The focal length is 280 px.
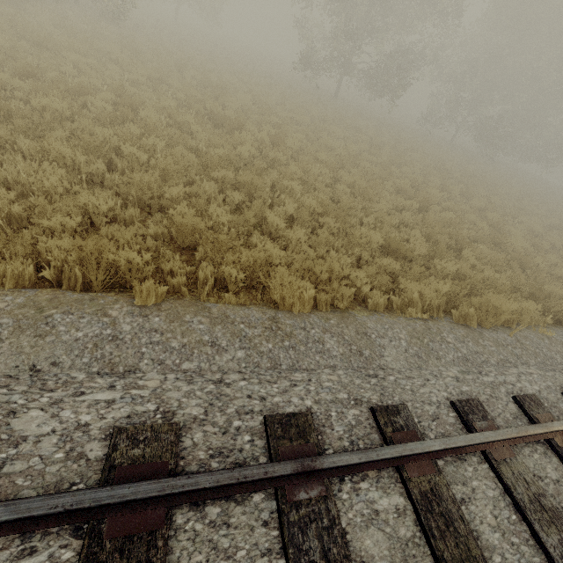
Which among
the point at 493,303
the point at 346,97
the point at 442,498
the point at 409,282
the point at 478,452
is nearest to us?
the point at 442,498

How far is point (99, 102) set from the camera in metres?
7.57

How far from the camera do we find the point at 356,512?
2.33 metres

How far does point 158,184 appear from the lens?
18.9 ft

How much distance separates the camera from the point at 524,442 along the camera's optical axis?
3.35 metres

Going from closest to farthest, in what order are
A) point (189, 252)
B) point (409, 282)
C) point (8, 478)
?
point (8, 478) < point (189, 252) < point (409, 282)

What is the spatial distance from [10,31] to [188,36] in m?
23.5

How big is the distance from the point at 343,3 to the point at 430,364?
28.0 m

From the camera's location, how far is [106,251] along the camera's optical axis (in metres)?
3.65

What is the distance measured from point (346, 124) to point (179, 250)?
17.1 m

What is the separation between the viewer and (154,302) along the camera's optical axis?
3492 millimetres

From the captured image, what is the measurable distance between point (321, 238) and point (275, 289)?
7.88ft

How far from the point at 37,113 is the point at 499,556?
1023cm

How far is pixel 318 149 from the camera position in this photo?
12219 millimetres

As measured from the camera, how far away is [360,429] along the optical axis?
2865 mm

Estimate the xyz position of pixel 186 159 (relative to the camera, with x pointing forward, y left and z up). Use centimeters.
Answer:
(691, 234, 299)

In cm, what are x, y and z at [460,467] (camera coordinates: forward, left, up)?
(292, -186, -193)

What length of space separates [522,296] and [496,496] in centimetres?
674

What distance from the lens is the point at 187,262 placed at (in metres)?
4.84

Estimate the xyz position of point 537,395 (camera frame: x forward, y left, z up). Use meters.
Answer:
(4.19, -3.80, -1.69)

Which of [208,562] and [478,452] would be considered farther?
[478,452]

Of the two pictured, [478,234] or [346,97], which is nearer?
[478,234]

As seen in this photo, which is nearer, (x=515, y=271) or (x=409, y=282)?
(x=409, y=282)
